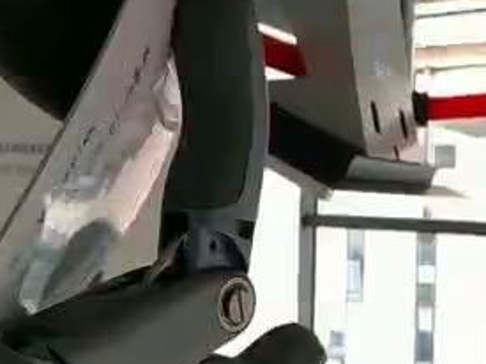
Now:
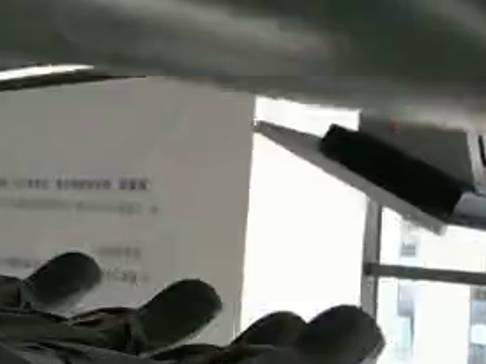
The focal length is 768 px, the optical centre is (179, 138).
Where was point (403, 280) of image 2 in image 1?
[342, 229]
